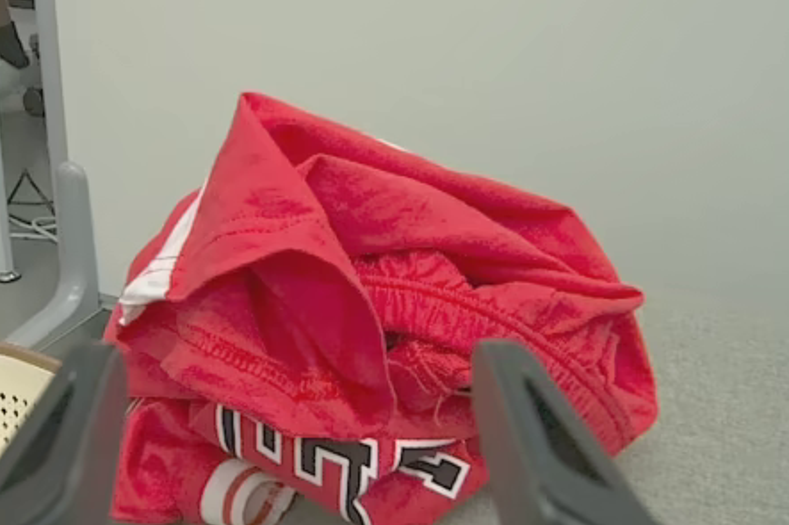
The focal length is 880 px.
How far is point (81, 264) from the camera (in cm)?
108.4
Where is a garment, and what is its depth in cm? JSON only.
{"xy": [371, 339], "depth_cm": 24.0}
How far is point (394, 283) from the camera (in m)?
0.27
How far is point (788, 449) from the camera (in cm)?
34.4
